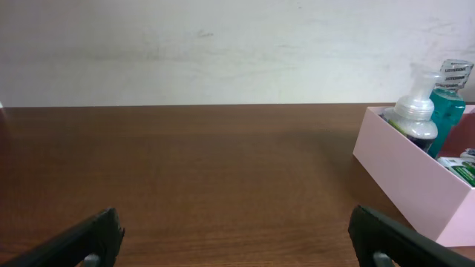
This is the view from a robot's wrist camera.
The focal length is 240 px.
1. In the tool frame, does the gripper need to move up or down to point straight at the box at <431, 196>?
down
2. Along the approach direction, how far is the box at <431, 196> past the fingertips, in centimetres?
14.2
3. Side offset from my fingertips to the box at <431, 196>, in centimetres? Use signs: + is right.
22.1
